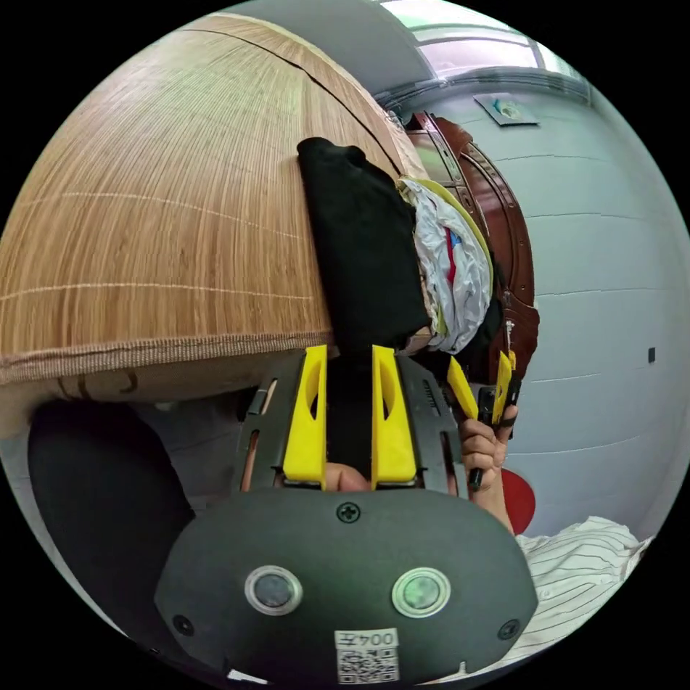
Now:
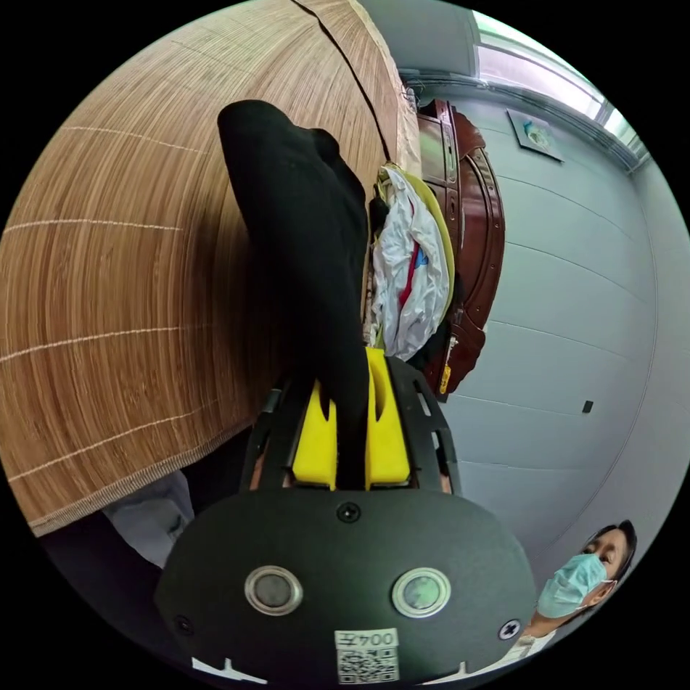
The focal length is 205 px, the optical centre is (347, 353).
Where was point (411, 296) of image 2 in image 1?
[456, 272]
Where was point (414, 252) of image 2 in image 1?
[447, 235]
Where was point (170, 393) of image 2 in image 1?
[303, 278]
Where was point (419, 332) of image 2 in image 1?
[474, 307]
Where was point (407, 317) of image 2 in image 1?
[459, 291]
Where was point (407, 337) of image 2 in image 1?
[465, 314]
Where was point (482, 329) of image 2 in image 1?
[532, 306]
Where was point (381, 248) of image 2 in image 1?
[419, 238]
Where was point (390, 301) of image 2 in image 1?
[441, 282]
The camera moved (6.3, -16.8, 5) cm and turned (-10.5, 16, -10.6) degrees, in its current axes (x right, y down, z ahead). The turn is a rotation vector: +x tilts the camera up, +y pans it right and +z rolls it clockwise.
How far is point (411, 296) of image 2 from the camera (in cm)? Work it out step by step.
In image 1: (456, 272)
Lens distortion: too large to triangulate
Estimated depth: about 62.6 cm
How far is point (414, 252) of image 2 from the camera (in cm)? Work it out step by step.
In image 1: (447, 235)
Lens distortion: too large to triangulate
Estimated depth: about 58.6 cm
